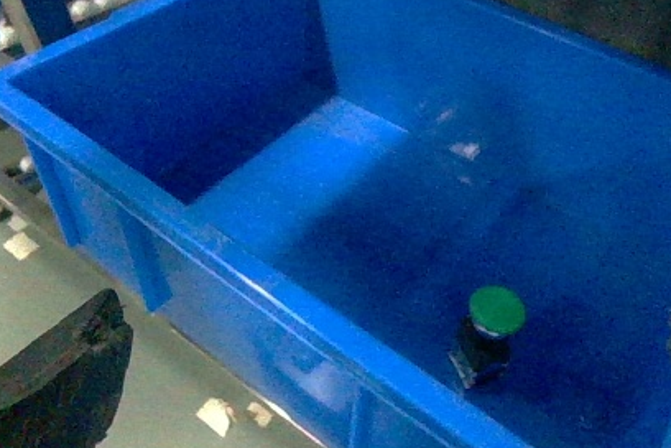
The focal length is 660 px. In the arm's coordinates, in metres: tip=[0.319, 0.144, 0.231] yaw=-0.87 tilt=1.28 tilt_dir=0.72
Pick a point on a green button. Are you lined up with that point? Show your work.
Green button: pixel (499, 310)
Going straight down, the gripper lands: below the picture
Error right in the picture ≈ 0.083 m
Error up in the picture ≈ 0.179 m
Picture right, in the arm's axes = (cos(yaw), sin(yaw)) = (cos(-0.87), sin(-0.87)) = (0.645, -0.764)
Picture up, in the arm's axes = (-sin(yaw), cos(yaw)) = (0.764, 0.645)
Move = error right × picture right + error up × picture up = 0.083 × (0.645, -0.764) + 0.179 × (0.764, 0.645) = (0.190, 0.052) m
Target = tip + move = (0.319, 0.144) + (0.190, 0.052) = (0.509, 0.196) m
Length of the move = √(0.190² + 0.052²) = 0.197 m
Lined up (within 0.02 m)? 0.197 ≥ 0.02, so no
